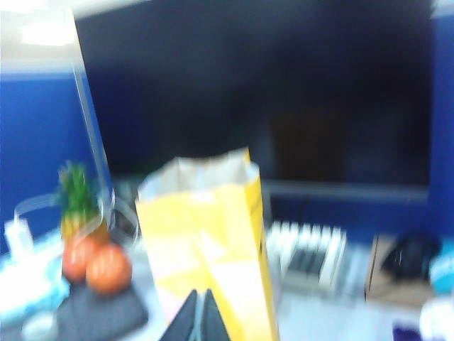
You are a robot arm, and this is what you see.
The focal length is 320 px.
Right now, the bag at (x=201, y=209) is 17.9 cm from the gripper tips.
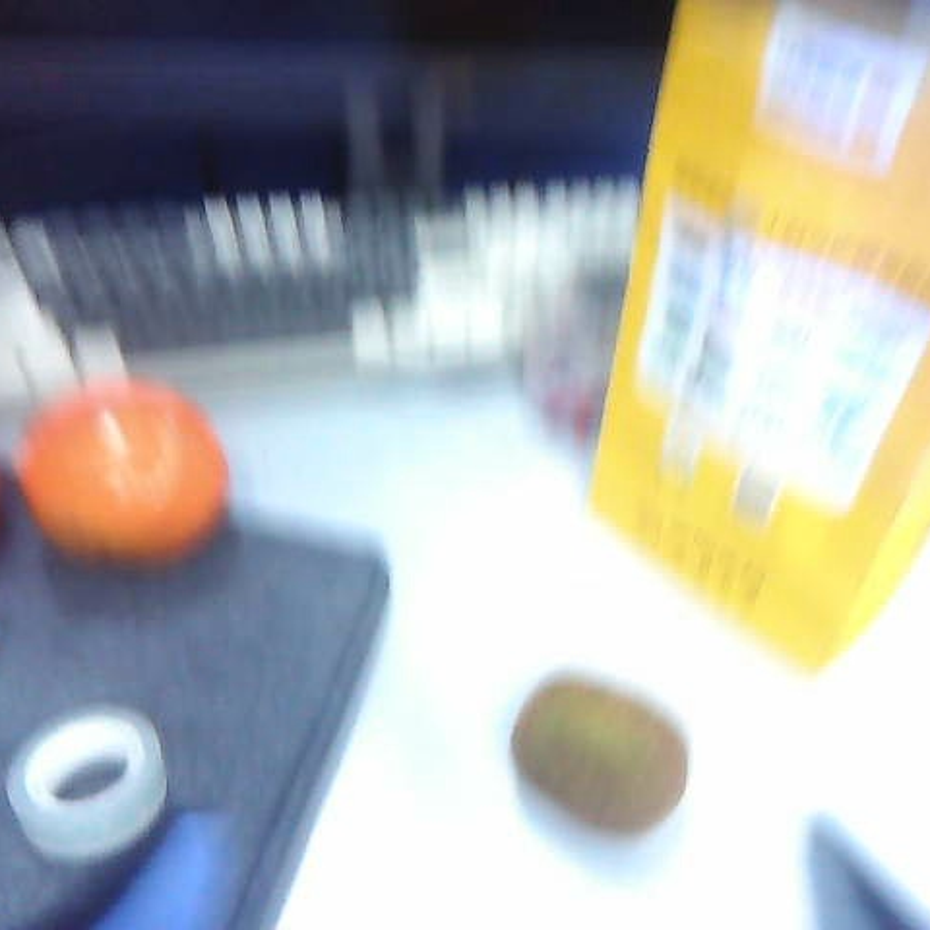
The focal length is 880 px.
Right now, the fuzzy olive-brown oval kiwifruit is 23.9 cm from the gripper tips.
